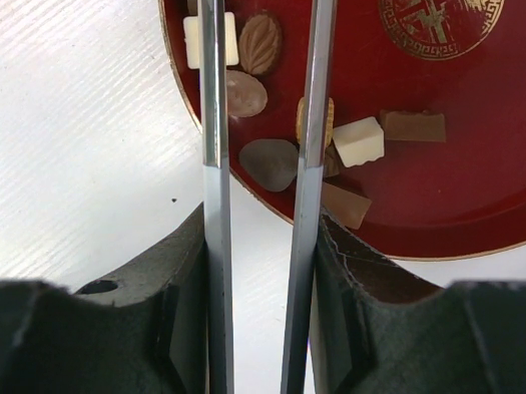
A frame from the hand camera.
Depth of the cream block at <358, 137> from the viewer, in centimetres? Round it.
Roughly 24 centimetres from the viewpoint.

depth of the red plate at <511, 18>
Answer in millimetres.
Close to 240 millimetres.

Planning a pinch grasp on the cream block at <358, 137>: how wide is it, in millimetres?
26 millimetres or so.

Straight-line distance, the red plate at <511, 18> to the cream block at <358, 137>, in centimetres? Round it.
Estimated: 11 centimetres.

